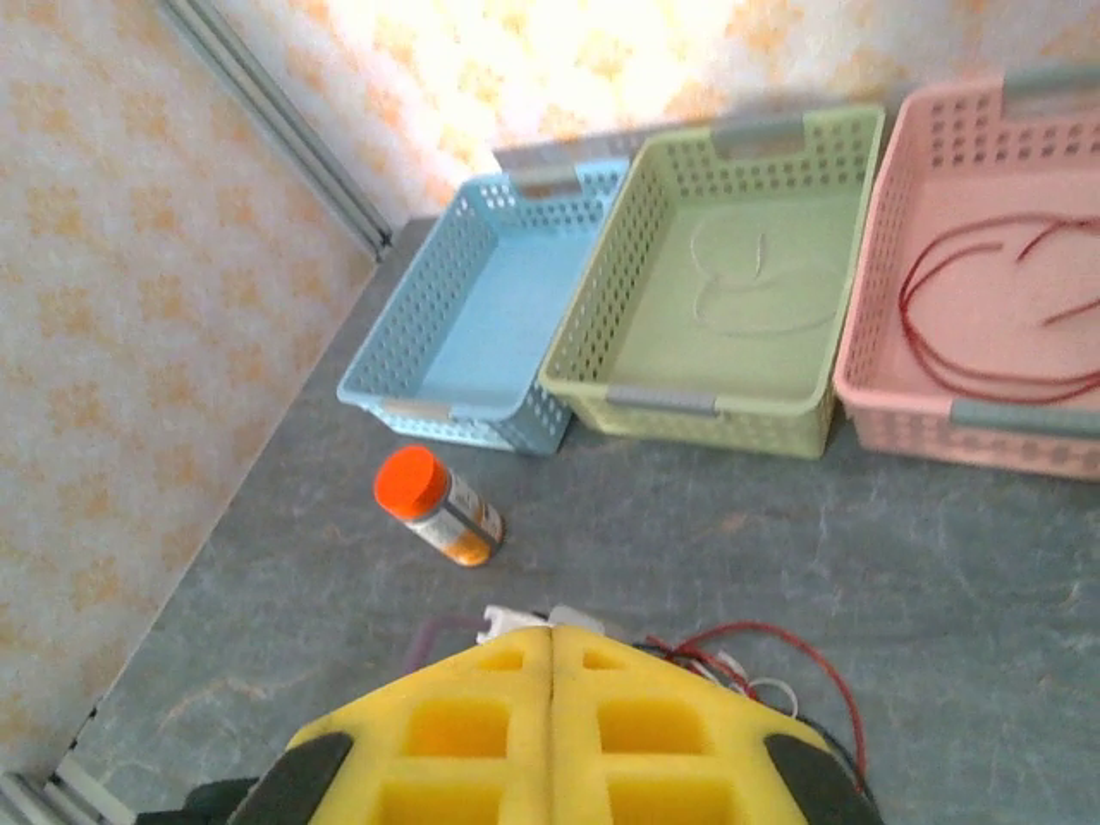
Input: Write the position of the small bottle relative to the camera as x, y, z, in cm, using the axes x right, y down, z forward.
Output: (-9.7, 5.9, 47.0)
